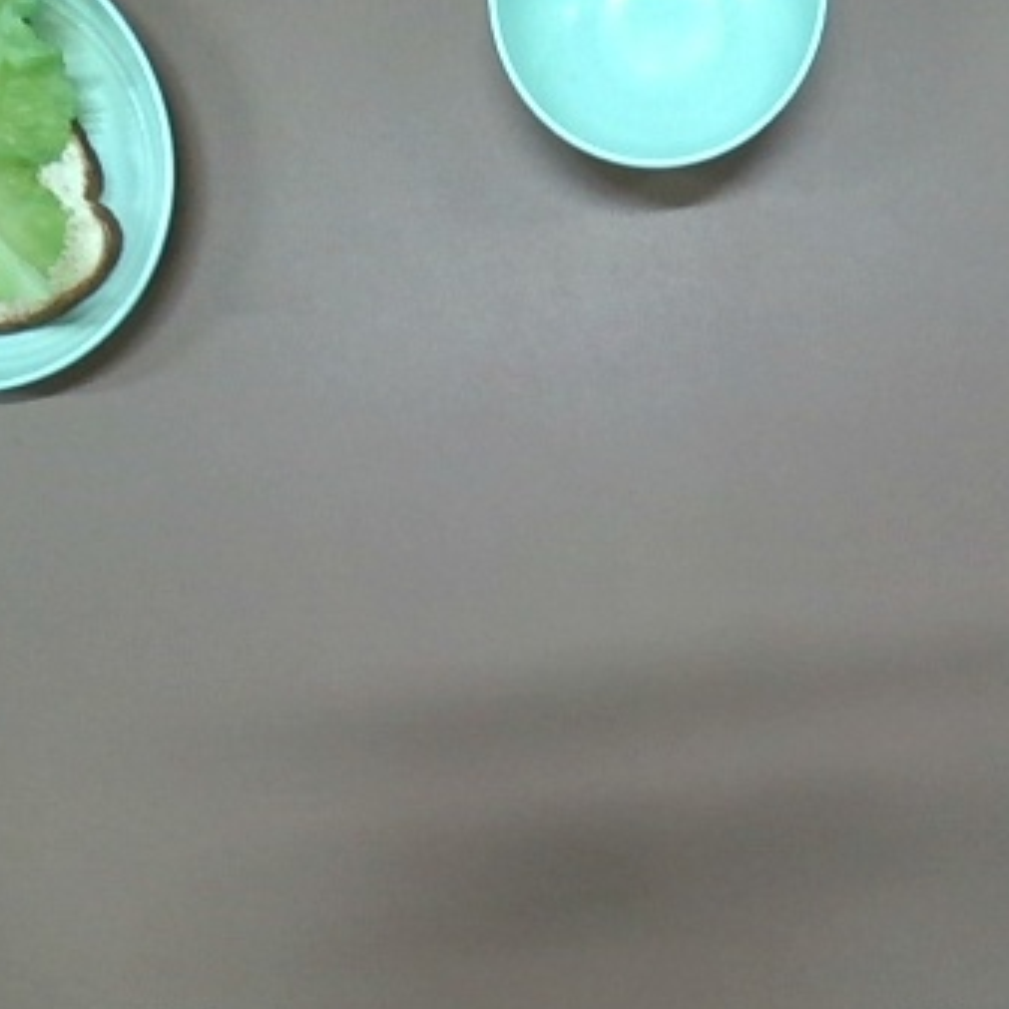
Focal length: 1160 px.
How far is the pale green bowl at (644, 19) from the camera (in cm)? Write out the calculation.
Physical span: about 13.5 cm
Endpoints: (492, 19), (824, 19)
Span in pixels = 824 - 492 = 332 px
Depth = focal length * physical span / span in pixels = 1160 * 13.5 / 332 = 47.2 cm
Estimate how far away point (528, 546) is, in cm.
54.8
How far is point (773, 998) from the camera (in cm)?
58.4
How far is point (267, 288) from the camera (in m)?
0.529
